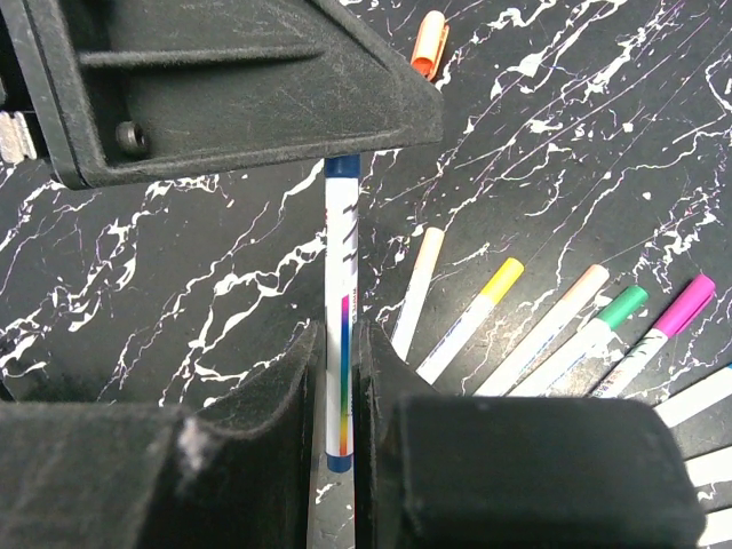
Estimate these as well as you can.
How far away from the viewer does the loose orange cap at pixel (429, 42) sit? Tell me briefly.
Answer: Around 31.3 cm.
Is the spot at pixel (221, 176) less than 59 cm out from the lens? Write 1 for yes and 0 for no.
Answer: 1
dist the thin white pen at pixel (341, 262) to the spot at pixel (300, 21)? Answer in a sentence.
Answer: The distance is about 6.6 cm.
What's the z-distance of the thin white pen at pixel (341, 262) from the camera? Tell me briefly.
Answer: Approximately 13.9 cm.
Work out how far the spot at pixel (300, 21) is from the camera's viewpoint. Tell me briefly.
Answer: Roughly 10.0 cm from the viewpoint.
From this vantage point, how far off is the spot at pixel (414, 246)? Tell me briefly.
Answer: Somewhere near 30.9 cm.
